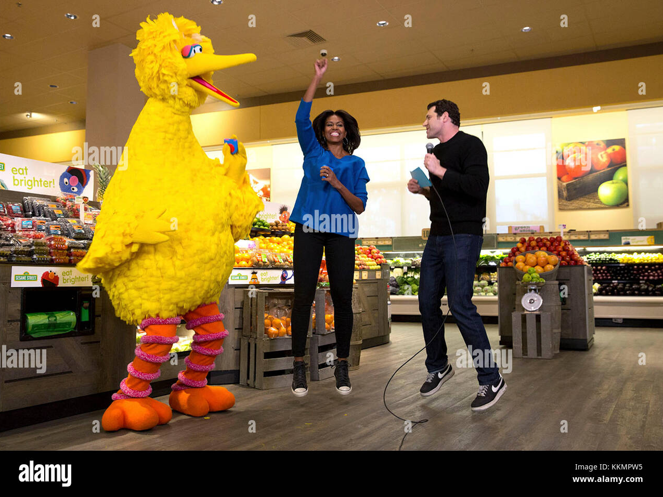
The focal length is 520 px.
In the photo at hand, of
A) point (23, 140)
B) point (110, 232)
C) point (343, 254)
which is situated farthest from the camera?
point (23, 140)

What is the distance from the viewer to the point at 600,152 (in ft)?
28.0

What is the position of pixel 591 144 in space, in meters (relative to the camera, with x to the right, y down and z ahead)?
(4.26, -1.70, 8.61)

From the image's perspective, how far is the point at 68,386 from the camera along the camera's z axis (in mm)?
2707

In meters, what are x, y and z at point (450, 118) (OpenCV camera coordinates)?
(0.66, -0.73, 2.93)

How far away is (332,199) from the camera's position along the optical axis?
295 cm

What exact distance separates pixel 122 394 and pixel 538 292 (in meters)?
3.85

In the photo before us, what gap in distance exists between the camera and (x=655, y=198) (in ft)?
26.9

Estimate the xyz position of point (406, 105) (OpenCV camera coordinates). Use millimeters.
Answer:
(1294, -2476, 9072)

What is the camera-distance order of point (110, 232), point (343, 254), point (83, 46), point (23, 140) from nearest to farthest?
1. point (110, 232)
2. point (343, 254)
3. point (83, 46)
4. point (23, 140)

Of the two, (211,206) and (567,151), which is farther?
(567,151)

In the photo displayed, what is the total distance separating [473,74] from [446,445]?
7828 mm

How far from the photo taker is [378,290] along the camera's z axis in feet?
19.4

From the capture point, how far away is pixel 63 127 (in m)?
11.7

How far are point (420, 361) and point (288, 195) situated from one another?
6.47m

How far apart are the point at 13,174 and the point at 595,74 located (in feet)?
26.1

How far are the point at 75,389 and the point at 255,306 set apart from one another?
1.23 metres

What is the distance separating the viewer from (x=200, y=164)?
2567 mm

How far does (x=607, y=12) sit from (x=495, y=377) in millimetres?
6240

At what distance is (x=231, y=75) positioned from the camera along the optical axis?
9115mm

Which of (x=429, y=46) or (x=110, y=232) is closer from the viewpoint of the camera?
(x=110, y=232)

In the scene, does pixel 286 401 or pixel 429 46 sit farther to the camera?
pixel 429 46

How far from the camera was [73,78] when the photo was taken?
9.06m
